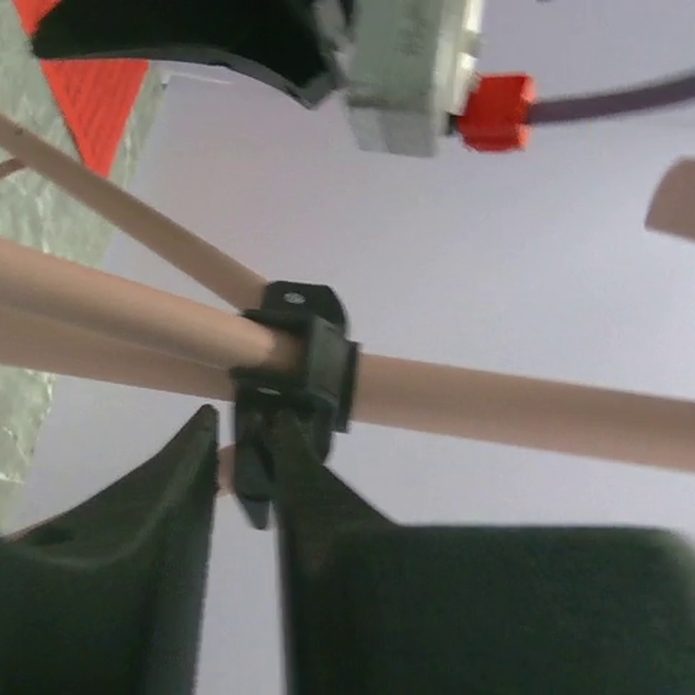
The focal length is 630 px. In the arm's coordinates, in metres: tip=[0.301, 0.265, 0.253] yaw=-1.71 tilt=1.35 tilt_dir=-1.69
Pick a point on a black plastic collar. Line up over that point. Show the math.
Black plastic collar: at (298, 355)
Where the gripper would land: left of the picture
Error right in the picture ≈ 0.018 m
Error up in the picture ≈ 0.008 m
Picture right, in the arm's axes = (cos(yaw), sin(yaw)) = (cos(-1.71), sin(-1.71)) = (-0.139, -0.990)
Picture up, in the arm's axes = (-sin(yaw), cos(yaw)) = (0.990, -0.139)
Move = error right × picture right + error up × picture up = 0.018 × (-0.139, -0.990) + 0.008 × (0.990, -0.139) = (0.005, -0.019) m
Target = tip + move = (0.301, 0.265) + (0.005, -0.019) = (0.306, 0.246) m
Length of the move = √(0.005² + (-0.019)²) = 0.01965 m
Lined up already (within 0.02 m)? 0.01965 < 0.02, so yes
